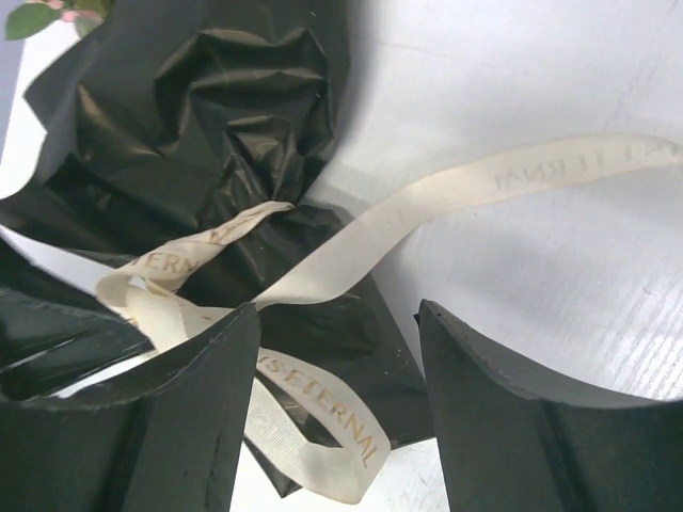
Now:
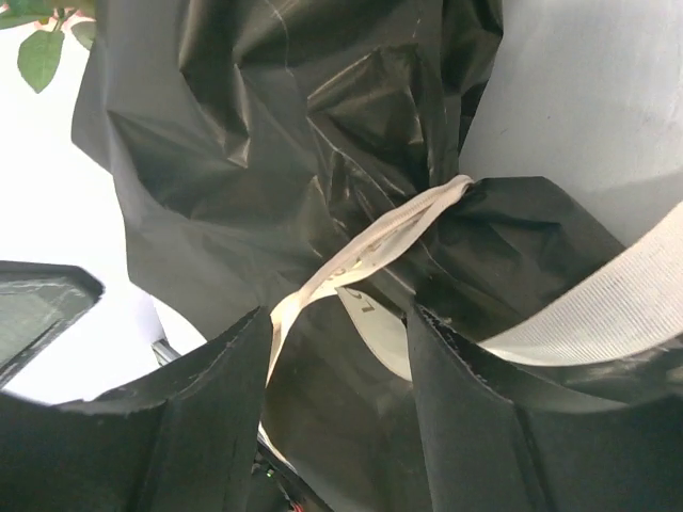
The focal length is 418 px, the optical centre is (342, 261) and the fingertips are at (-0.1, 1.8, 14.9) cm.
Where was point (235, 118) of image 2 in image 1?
[174, 123]
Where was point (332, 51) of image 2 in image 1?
[248, 107]
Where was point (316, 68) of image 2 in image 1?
[237, 112]
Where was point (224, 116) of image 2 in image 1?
[167, 120]
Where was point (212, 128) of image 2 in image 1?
[156, 124]
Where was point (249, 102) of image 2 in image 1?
[188, 117]
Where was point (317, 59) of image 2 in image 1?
[239, 107]
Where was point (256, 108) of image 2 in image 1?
[192, 121]
